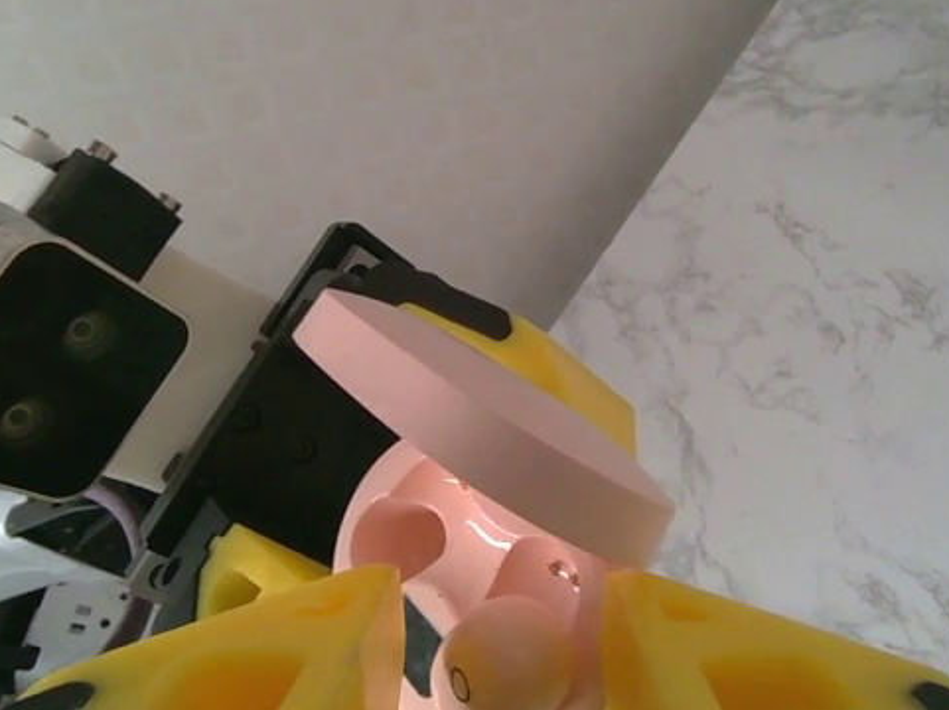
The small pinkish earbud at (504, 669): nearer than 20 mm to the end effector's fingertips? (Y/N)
Y
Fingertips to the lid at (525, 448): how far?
0.019 m, roughly.
